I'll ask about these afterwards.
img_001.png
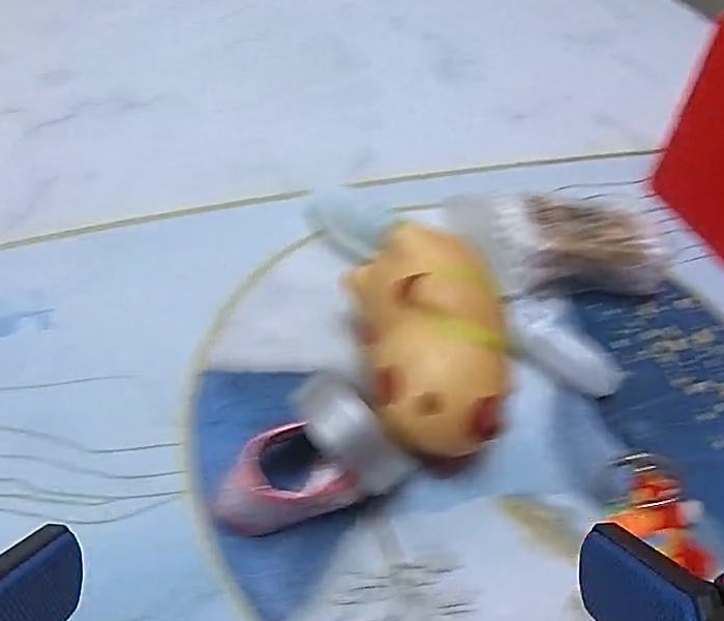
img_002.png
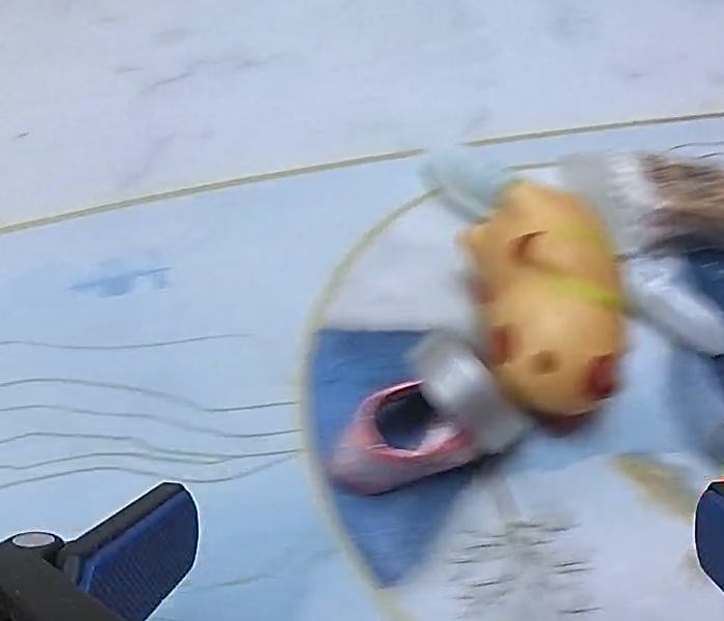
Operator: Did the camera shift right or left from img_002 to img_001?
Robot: right
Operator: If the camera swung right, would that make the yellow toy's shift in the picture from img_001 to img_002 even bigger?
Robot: no
